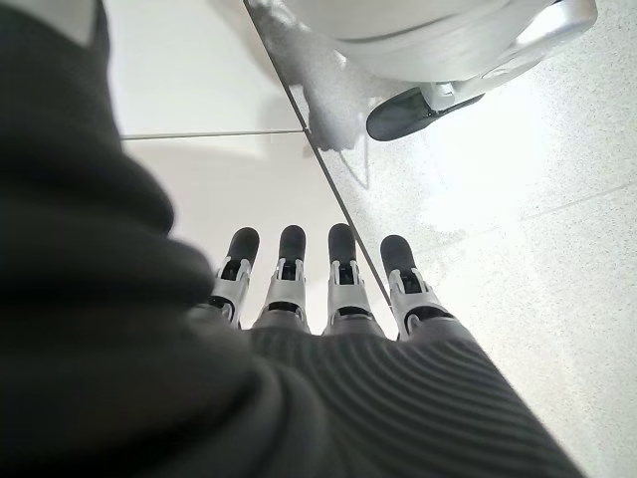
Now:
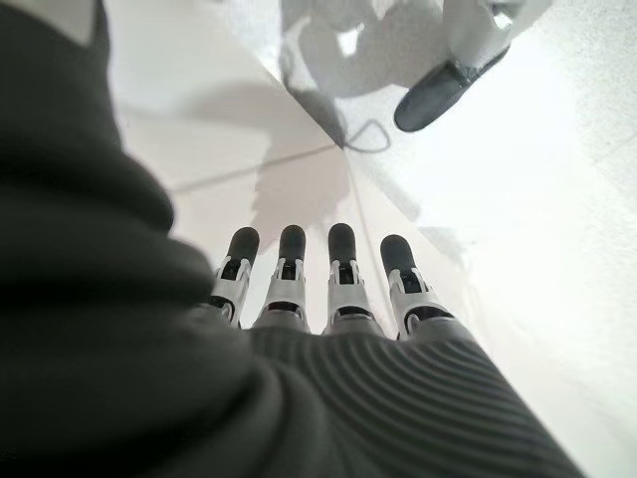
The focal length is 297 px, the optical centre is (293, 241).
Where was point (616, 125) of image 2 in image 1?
[549, 192]
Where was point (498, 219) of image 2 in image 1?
[426, 243]
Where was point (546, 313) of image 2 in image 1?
hidden
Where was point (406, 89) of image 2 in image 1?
[381, 101]
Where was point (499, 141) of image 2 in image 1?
[448, 175]
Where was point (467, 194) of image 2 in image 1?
[408, 214]
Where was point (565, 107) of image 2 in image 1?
[513, 162]
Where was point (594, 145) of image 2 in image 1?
[525, 204]
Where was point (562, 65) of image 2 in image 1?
[523, 123]
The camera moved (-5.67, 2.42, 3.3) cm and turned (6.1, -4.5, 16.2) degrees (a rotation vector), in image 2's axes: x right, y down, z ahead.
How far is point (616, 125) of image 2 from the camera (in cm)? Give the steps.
In image 1: (549, 192)
Lens distortion: too large to triangulate
Depth by eye ≈ 42.7 cm
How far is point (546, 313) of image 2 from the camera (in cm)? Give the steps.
In image 1: hidden, so can't triangulate
Depth by eye ≈ 52.8 cm
